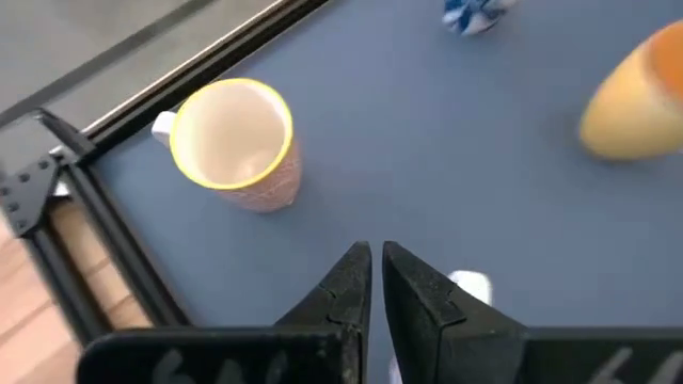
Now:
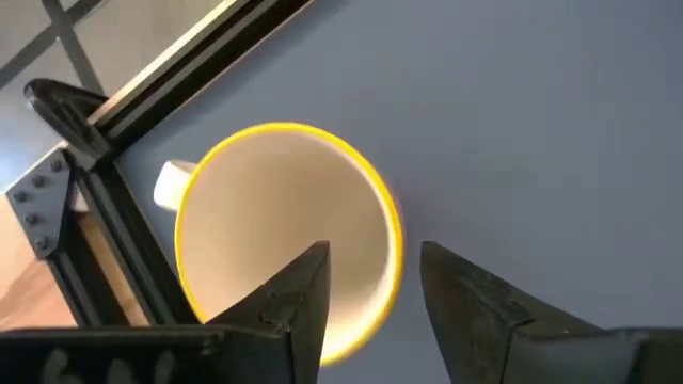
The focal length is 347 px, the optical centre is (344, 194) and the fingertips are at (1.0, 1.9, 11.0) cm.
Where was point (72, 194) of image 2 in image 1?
[54, 185]
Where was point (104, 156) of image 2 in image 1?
[90, 152]
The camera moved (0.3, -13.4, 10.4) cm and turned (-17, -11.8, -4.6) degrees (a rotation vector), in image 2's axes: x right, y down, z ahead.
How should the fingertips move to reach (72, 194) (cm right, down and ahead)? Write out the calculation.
In image 1: (54, 185)
Lens distortion: small
Corrected for the turn = (54, 185) rotated by (17, 11.8, 4.6) degrees = (152, 67)
Shift in y = 67 - 194 = -127 px
Pixels from centre = 67 - 194 = -127 px
Depth = (focal length * move down - pixels from centre * move ahead) / shift = (347 * (-13.4) - (-127) * 10.4) / (-127) = (-4649.8 - (-1320.8)) / (-127) = -3329 / (-127) = 26.2 cm
Right of the camera ~ -20.9 cm
Down from the camera ~ 0.0 cm
From the fingertips = (right, down, depth) - fingertips = (-20.9, 0.0, 26.2) - (1.0, 1.9, 11.0) = (-21.9, -1.9, 15.2) cm
Between the fingers? no
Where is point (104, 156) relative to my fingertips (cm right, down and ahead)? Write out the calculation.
In image 1: (90, 152)
Lens distortion: small
Corrected for the turn = (90, 152) rotated by (17, 11.8, 4.6) degrees = (178, 35)
Shift in y = 35 - 156 = -121 px
Pixels from centre = 35 - 194 = -159 px
Depth = (focal length * move down - pixels from centre * move ahead) / shift = (347 * (-13.4) - (-159) * 10.4) / (-121) = (-4649.8 - (-1653.6)) / (-121) = -2996.2 / (-121) = 24.8 cm
Right of the camera ~ -17.4 cm
Down from the camera ~ -2.8 cm
From the fingertips = (right, down, depth) - fingertips = (-17.4, -2.8, 24.8) - (1.0, 1.9, 11.0) = (-18.4, -4.7, 13.8) cm
Between the fingers? no
